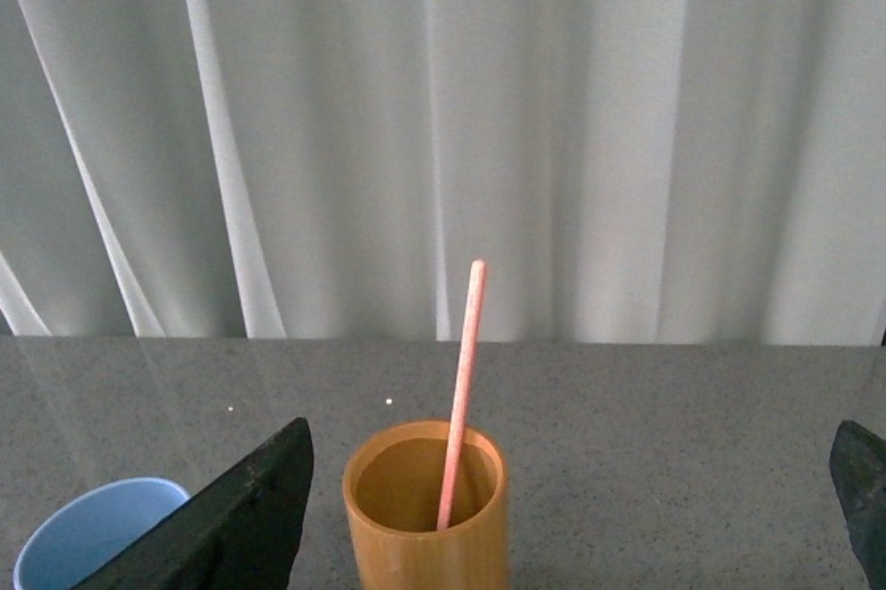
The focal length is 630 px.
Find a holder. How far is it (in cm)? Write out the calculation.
Position in the image: (430, 557)
Edges: (352, 544), (506, 544)
Span in the image = 506 - 352 = 154 px
True span ~ 7.5 cm
Depth = focal length * true span / span in the image = 630 * 7.5 / 154 = 30.7 cm
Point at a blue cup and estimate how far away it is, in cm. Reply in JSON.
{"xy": [89, 535], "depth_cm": 33.9}
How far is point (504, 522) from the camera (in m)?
0.319
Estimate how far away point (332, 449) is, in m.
0.520
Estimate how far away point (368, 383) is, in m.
0.596
